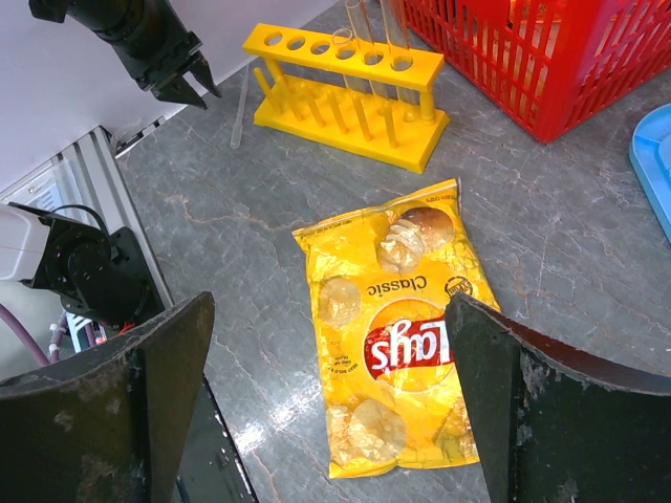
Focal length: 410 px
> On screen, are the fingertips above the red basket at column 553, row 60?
no
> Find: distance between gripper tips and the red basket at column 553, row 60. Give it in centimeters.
~29 cm
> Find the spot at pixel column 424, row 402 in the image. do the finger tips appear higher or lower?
higher
